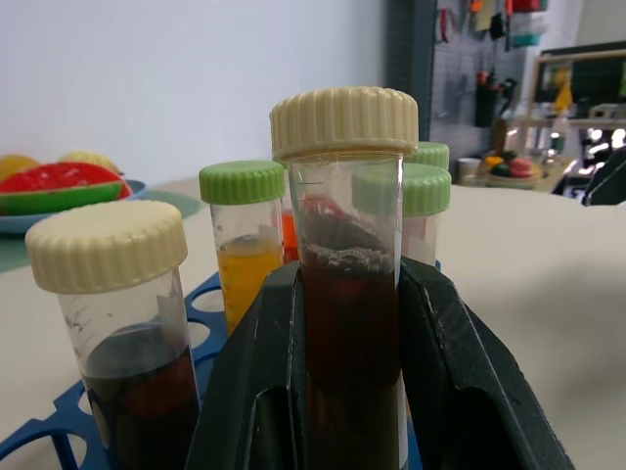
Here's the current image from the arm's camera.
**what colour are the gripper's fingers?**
the gripper's fingers are black.

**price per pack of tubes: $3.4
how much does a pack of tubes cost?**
a pack of tubes costs $3.4.

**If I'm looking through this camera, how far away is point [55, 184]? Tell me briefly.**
Depth: 45.9 cm.

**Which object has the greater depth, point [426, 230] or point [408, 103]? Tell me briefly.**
Point [426, 230], by depth.

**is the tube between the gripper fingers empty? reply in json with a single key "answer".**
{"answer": "no"}

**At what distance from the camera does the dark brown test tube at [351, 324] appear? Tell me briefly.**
The depth is 8.1 cm.

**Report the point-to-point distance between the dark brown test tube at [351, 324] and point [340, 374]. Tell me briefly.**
Around 1.2 cm, point to point.

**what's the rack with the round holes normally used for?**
it's normally used to hold tubes upright.

